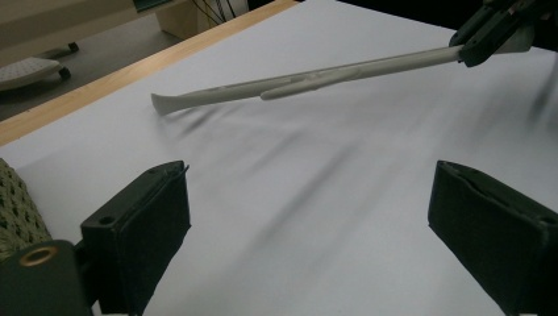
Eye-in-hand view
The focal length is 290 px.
the spot at (51, 66) → the spot at (427, 117) length (m) = 1.818
more distant of the spot at (57, 94) / the spot at (329, 59) = spot at (57, 94)
the spot at (278, 287) vs the spot at (224, 144) closest = spot at (278, 287)
sensor-to-spot at (427, 117) distance (m) = 0.336
lens-to-spot at (51, 66) distance (m) = 1.470
lens-to-spot at (412, 269) distance (m) = 0.218
